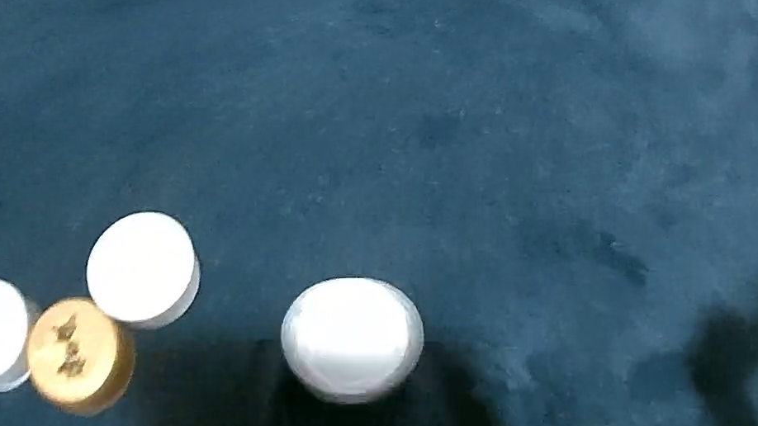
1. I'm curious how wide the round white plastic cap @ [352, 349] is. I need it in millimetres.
approximately 34 millimetres
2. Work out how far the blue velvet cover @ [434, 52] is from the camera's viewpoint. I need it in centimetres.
approximately 18.3 centimetres
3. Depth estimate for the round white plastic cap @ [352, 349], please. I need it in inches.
approximately 4.5 inches
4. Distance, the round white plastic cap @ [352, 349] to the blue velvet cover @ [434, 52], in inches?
approximately 4.7 inches
